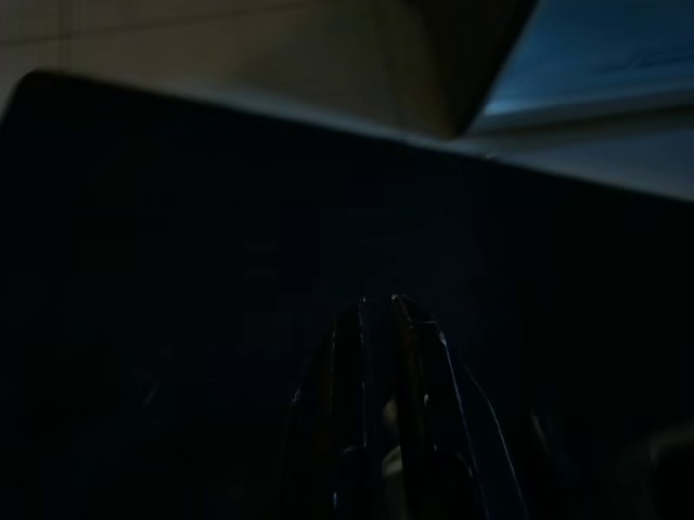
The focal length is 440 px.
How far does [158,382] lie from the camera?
0.60m

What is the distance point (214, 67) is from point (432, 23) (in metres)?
0.40

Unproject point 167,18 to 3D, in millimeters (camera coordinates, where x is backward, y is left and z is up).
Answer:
(-811, 347, 449)

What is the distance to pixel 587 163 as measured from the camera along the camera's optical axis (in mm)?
769

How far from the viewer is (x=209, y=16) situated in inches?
32.08

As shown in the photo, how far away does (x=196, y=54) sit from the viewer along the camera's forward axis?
79.6cm

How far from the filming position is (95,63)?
30.80 inches

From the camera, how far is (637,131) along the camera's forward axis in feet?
2.60

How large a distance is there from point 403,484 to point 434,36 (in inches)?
33.04

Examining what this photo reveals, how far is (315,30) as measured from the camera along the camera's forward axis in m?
0.82

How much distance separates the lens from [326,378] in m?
0.08

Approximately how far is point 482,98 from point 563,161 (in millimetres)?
245

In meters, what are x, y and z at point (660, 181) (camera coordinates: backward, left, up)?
(-0.772, -0.546, 0.138)

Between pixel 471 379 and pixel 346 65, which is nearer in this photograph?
pixel 471 379

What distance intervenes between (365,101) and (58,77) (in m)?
0.55

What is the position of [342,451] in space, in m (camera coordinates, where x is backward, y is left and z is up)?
(-0.071, 0.002, -0.031)

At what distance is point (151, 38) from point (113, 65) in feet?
0.28

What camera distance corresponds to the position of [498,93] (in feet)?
2.01

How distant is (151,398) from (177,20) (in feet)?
2.21

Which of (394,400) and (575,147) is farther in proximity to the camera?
(575,147)

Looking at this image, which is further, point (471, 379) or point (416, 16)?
point (416, 16)
